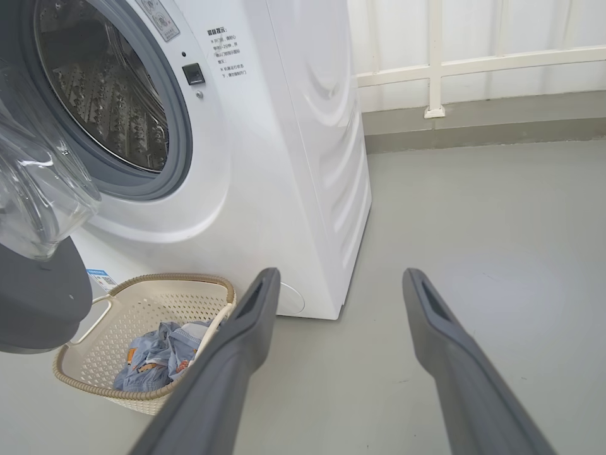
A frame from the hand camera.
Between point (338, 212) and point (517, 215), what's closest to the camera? point (338, 212)
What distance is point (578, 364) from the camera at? 39.9 cm
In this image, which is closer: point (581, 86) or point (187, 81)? point (187, 81)
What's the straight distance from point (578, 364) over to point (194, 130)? 60.7 cm
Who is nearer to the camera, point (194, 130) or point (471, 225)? point (194, 130)
